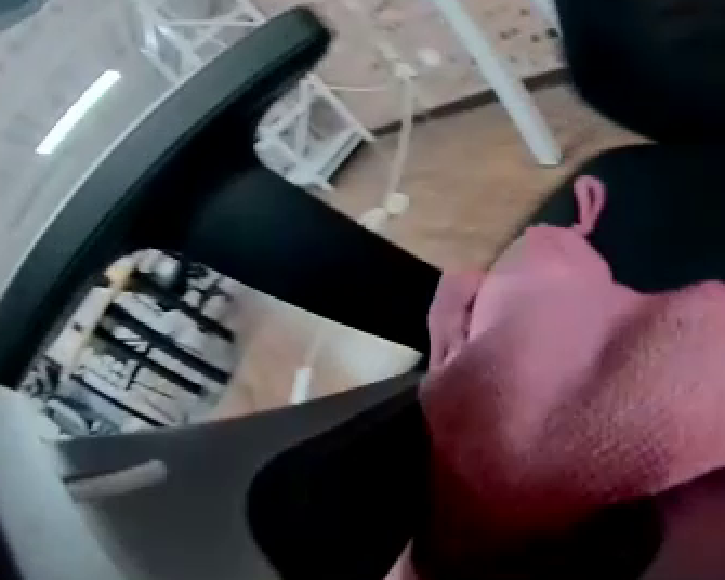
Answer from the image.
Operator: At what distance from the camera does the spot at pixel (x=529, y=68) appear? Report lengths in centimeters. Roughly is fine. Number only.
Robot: 108
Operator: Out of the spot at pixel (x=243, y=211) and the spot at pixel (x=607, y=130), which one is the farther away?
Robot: spot at pixel (x=607, y=130)
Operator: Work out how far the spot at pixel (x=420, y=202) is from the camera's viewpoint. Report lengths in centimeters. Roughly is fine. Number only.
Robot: 136
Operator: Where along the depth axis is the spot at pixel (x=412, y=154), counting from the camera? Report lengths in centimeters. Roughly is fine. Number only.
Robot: 171
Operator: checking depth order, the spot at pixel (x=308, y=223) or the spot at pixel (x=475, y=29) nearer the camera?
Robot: spot at pixel (x=308, y=223)
